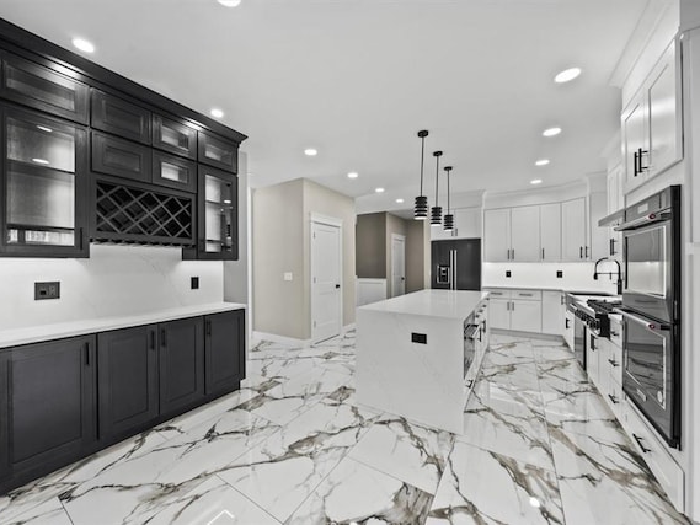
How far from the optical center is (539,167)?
4529 mm

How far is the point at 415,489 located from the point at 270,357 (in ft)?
9.52

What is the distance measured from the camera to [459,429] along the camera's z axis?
2314 mm

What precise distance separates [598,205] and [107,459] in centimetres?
649

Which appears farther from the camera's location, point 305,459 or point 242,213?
point 242,213

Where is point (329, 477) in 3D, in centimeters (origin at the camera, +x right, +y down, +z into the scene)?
(-13, 128, 182)

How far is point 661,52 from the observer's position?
1.73 meters

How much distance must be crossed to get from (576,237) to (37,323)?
6.65 metres

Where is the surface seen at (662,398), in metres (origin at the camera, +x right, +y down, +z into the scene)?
(1.60, 0.70, 1.65)

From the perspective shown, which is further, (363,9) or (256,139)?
(256,139)

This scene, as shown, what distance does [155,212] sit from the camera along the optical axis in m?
2.48

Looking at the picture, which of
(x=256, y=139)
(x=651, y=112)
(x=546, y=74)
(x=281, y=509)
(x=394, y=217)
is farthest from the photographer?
(x=394, y=217)

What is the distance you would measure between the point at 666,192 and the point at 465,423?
1.97 meters

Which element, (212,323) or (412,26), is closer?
(412,26)

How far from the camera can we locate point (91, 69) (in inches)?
80.1

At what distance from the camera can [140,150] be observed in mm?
2342

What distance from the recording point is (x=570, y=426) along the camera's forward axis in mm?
2505

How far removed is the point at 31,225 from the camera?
182cm

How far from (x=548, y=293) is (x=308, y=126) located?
471 centimetres

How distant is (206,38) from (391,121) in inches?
68.4

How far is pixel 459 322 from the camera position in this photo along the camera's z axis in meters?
2.31

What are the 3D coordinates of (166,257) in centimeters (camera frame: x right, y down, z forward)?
(-169, -4, 277)

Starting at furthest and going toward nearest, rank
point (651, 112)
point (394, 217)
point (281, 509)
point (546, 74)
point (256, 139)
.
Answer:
point (394, 217) → point (256, 139) → point (546, 74) → point (651, 112) → point (281, 509)
